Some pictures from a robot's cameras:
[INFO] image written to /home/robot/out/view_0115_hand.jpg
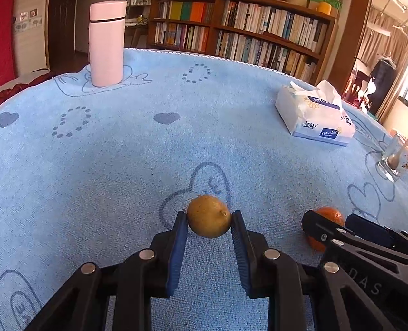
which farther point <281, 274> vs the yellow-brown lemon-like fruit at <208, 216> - The yellow-brown lemon-like fruit at <208, 216>
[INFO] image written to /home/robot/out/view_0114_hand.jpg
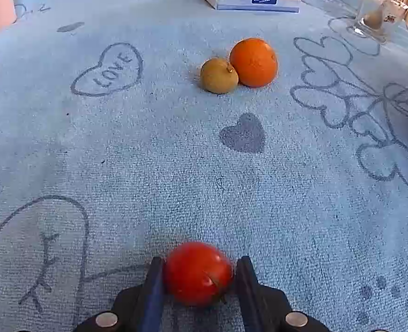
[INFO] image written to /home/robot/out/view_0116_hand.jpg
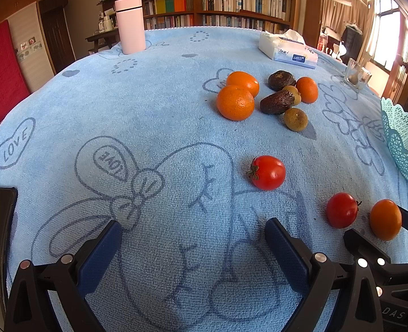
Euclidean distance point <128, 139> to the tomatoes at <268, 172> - 12.8 cm
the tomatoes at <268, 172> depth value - 11.8 cm
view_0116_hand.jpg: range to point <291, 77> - 20.7 cm
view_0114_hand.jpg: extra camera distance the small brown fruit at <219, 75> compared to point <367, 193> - 4.1 cm
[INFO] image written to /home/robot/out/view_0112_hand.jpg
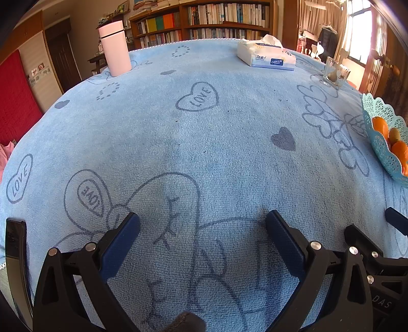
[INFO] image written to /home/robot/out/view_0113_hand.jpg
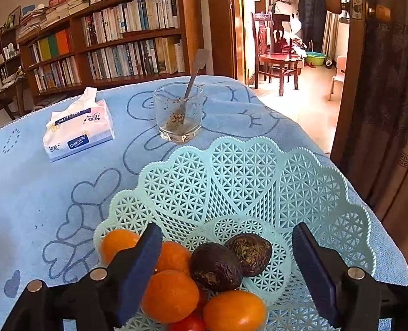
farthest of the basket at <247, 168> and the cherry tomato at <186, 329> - The basket
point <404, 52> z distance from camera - 54.9 cm
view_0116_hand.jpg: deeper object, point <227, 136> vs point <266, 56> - Point <266, 56>
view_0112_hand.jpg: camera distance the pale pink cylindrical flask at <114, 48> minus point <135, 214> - 15.8 cm
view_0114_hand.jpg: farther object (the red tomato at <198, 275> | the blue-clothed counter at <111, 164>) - The blue-clothed counter
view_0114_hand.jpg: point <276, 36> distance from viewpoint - 28.0 cm
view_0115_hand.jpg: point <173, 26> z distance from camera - 146.8 cm
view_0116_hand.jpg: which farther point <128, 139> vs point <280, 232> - Point <128, 139>
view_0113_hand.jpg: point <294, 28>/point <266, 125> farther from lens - Point <294, 28>
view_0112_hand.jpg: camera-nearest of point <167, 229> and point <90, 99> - Point <167, 229>
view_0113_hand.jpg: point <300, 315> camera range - 13.5 cm
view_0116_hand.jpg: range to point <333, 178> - 13.6 cm
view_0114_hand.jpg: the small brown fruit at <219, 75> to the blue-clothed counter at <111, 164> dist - 9.8 cm
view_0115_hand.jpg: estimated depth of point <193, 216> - 11.2 cm
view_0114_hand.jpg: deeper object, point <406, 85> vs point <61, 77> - Point <406, 85>
